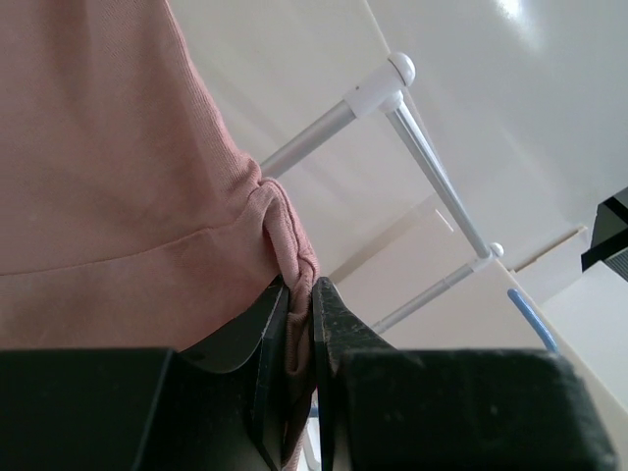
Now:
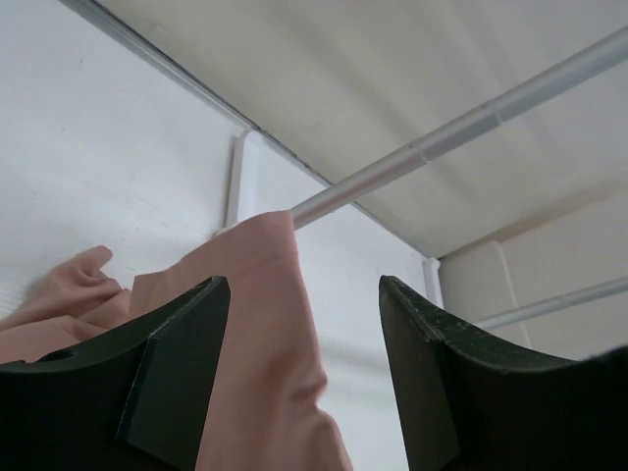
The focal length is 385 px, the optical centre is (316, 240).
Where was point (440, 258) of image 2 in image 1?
hidden
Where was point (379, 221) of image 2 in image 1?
hidden
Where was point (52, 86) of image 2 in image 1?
out of view
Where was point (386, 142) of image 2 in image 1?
hidden
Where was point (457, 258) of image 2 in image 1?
hidden
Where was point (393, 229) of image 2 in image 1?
hidden
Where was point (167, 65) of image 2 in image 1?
out of view
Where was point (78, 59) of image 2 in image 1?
out of view
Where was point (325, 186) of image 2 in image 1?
hidden
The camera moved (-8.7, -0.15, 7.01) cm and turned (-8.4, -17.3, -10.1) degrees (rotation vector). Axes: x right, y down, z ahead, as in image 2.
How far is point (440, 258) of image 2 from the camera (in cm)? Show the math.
In image 1: hidden, so can't triangulate
Depth by eye ≈ 100.8 cm
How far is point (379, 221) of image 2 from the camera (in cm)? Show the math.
In image 1: hidden, so can't triangulate
Depth by eye ≈ 80.1 cm
